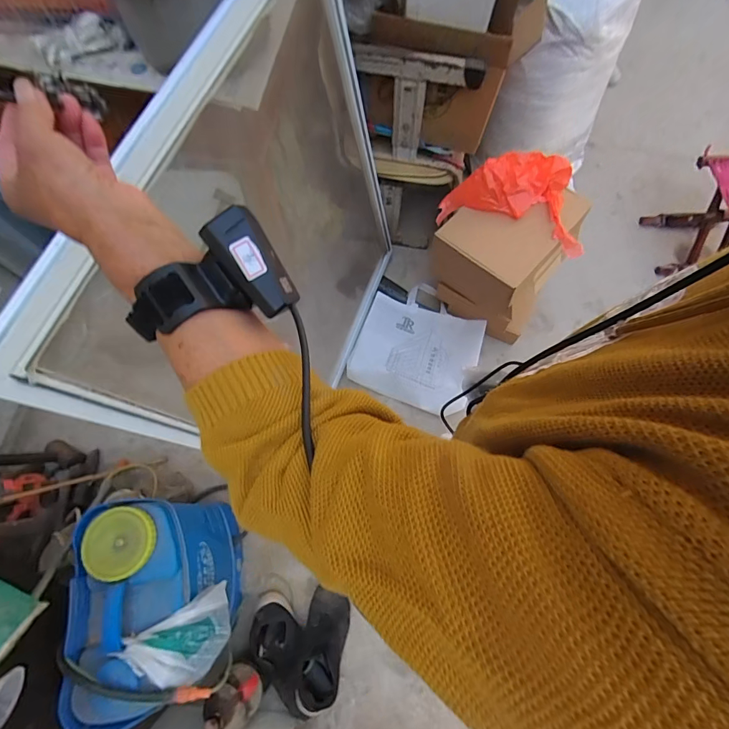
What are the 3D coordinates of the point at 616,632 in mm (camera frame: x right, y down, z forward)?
(58, 61, 89)

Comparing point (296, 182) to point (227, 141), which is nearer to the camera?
point (227, 141)

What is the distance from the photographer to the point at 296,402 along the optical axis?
240mm

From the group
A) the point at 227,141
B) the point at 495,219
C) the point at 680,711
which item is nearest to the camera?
the point at 680,711

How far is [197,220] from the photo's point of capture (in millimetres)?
955

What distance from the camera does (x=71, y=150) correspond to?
23.7 centimetres

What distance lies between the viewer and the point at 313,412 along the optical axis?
0.237m

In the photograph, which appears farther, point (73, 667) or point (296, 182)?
point (296, 182)

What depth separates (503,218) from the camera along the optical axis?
1.002 m

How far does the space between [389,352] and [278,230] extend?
19.47 inches

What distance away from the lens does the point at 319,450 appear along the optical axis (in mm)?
209

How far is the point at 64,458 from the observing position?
1147mm

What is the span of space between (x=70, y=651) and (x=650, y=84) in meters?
2.623

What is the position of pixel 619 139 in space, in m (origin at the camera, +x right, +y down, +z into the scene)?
(1.018, -0.899, 1.550)

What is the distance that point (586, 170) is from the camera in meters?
1.533

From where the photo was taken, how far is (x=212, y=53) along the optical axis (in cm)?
50.8

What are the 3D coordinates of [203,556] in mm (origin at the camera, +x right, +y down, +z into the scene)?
(-359, 427, 866)

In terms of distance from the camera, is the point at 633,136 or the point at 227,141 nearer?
the point at 227,141

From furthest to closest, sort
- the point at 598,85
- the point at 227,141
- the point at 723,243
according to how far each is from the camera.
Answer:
the point at 723,243, the point at 598,85, the point at 227,141

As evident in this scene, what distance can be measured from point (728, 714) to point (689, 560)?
0.084ft

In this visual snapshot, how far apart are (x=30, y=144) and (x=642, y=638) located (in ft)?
1.145

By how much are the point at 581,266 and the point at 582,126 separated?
0.459m
